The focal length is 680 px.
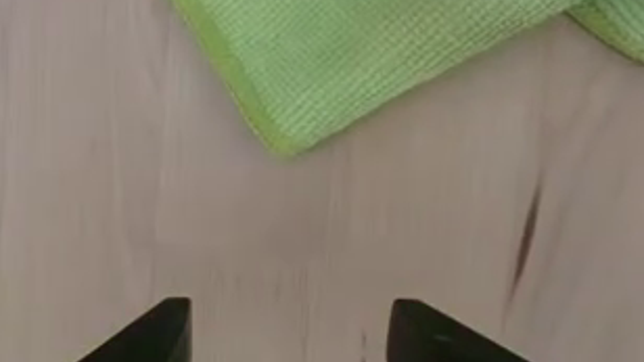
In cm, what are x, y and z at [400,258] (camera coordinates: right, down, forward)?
(2.0, 2.0, 17.9)

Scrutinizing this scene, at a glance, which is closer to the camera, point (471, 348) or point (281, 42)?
point (471, 348)

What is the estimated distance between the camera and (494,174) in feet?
0.583

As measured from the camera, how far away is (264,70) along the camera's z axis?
0.586ft

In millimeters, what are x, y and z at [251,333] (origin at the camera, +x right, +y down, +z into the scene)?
(-19, 42, 182)

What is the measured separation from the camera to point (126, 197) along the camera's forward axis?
18.2 cm

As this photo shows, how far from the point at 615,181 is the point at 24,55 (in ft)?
0.520

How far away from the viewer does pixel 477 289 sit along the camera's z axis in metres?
0.179

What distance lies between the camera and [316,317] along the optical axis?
0.181m

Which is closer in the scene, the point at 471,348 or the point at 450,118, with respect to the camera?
the point at 471,348

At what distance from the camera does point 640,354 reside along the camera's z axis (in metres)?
0.177

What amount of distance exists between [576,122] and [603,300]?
0.147ft

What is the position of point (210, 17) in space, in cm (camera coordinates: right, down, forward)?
(-3.0, -4.3, 17.7)

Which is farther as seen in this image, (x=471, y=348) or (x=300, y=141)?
(x=300, y=141)

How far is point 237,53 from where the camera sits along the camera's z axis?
0.178m

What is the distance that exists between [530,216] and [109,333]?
0.382ft

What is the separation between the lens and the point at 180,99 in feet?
0.593

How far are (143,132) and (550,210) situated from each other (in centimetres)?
10.7

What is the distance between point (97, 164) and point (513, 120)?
0.360 feet

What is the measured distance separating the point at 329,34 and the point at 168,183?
5.8cm

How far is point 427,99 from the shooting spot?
17.8 centimetres
